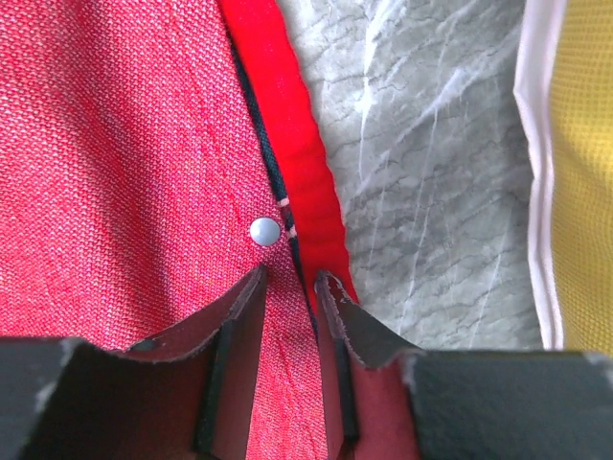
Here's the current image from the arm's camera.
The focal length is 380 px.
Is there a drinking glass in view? No, there is no drinking glass in view.
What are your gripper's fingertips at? The red fabric, near its edge
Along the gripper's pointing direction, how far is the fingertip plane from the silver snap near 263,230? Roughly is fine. 9 millimeters.
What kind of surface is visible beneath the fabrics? It is a grey surface with pale, marble-like streaks.
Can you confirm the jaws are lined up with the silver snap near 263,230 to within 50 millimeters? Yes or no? Yes.
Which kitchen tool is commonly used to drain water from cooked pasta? A colander
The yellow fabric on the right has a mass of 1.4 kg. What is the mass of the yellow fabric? 1.4 kg
